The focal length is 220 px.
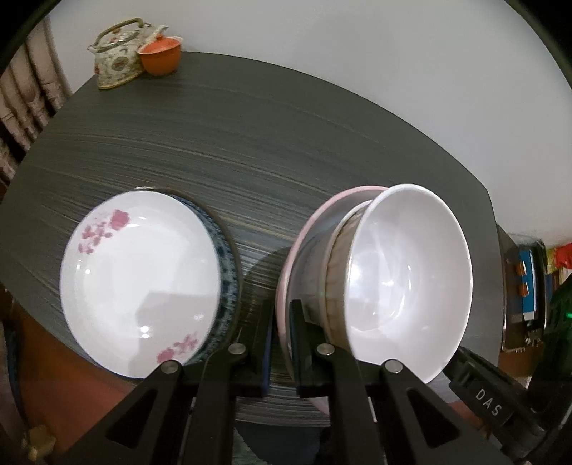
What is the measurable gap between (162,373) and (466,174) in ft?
2.25

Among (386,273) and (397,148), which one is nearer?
(386,273)

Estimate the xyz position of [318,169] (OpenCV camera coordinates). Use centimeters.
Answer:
(4.7, -10.2, 28.2)

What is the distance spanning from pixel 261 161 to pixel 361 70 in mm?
318

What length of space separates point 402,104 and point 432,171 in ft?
0.55

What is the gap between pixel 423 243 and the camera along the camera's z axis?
138 mm

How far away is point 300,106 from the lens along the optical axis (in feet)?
1.03

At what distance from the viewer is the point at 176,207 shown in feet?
0.60

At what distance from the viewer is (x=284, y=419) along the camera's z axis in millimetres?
188

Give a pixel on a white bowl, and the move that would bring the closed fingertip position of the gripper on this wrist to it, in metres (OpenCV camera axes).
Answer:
(404, 279), offset (0.093, -0.009, 0.019)

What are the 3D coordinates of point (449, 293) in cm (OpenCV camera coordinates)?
(12.4, 3.5, 12.8)

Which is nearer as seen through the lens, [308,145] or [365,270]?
[365,270]

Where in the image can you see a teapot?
(118, 54)

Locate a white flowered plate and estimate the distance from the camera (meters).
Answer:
(143, 283), 0.181 meters

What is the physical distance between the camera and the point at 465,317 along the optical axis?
11.2 cm

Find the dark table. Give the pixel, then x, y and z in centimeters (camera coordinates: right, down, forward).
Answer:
[250, 143], at (-4.4, -13.6, 26.9)

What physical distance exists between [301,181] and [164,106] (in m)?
0.25

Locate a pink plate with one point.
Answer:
(304, 236)

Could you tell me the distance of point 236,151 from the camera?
0.856 ft

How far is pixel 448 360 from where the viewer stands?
0.10m

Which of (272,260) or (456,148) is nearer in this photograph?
(272,260)

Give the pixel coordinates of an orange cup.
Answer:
(161,57)

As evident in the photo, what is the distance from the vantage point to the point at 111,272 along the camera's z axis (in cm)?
17.2
